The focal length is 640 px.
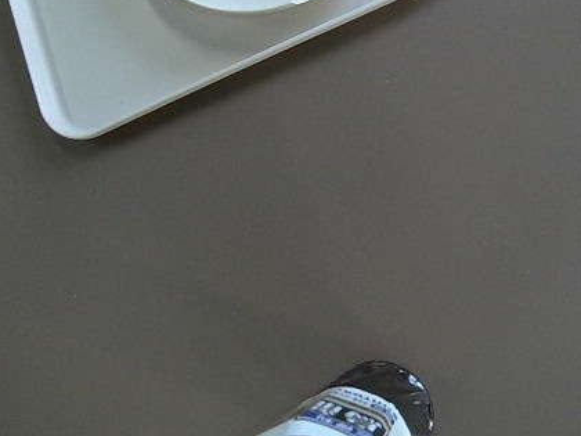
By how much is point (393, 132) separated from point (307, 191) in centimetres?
6.6

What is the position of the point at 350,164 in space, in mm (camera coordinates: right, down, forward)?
(38, -34, 406)

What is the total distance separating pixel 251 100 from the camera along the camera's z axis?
0.43 m

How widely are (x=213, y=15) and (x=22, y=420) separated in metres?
0.31

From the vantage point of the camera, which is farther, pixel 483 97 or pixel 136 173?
pixel 136 173

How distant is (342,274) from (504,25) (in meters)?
0.18

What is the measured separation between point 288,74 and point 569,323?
9.17 inches

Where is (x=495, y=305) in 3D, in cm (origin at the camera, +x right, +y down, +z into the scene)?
(12.2, 5.2, 37.1)

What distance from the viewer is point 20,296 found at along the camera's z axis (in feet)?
1.54

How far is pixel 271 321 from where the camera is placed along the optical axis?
0.41m

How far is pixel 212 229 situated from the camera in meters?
0.43

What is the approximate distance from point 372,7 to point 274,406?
26.0 centimetres

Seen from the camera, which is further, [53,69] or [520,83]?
[53,69]

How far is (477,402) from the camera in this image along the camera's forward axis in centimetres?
36.9

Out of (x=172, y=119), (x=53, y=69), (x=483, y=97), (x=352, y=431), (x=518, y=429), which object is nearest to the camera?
(x=352, y=431)

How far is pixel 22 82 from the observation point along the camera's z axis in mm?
486

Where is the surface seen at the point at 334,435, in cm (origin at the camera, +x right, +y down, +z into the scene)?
(1.6, 7.8, 22.6)

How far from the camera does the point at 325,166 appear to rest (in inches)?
16.18

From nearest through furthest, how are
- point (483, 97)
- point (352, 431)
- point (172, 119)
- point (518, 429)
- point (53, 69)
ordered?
point (352, 431), point (518, 429), point (483, 97), point (172, 119), point (53, 69)

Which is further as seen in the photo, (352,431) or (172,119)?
(172,119)

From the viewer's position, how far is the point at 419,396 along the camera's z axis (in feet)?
1.19

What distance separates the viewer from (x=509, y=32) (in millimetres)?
385

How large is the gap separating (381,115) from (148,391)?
0.24 metres
